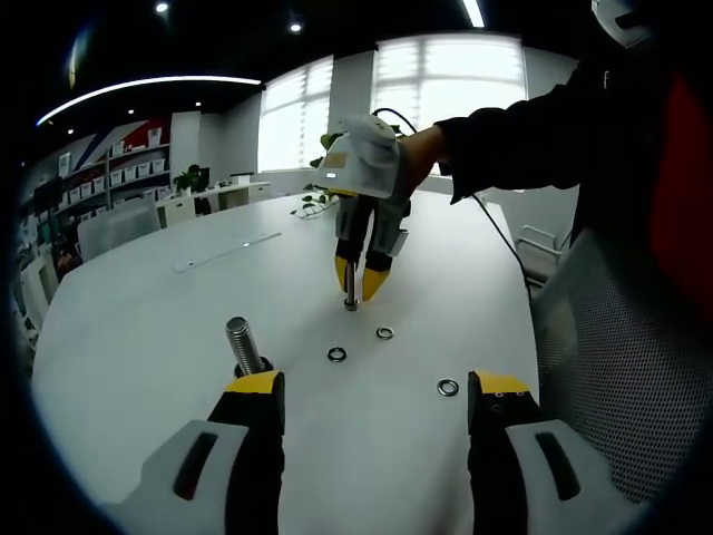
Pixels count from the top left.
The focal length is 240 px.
Range to the large bolt at (240, 343)? Answer in millimeters.
147

Range to the spot at (369, 331)? Answer in millimeters.
256

Range to the spot at (465, 448)? Answer in millimeters.
127

Range to the spot at (403, 142)? Answer in millimeters.
233

Range to the spot at (281, 188)? Answer in millimeters.
3667

